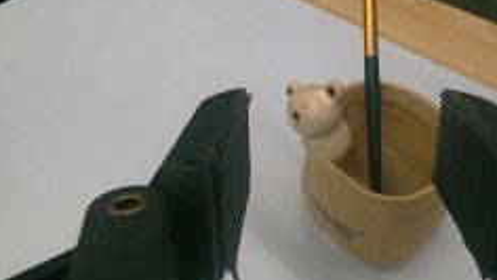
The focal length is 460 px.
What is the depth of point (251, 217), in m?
0.289
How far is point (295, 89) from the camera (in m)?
0.225
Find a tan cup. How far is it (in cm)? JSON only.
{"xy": [382, 224], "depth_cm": 21.6}
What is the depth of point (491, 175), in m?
0.079
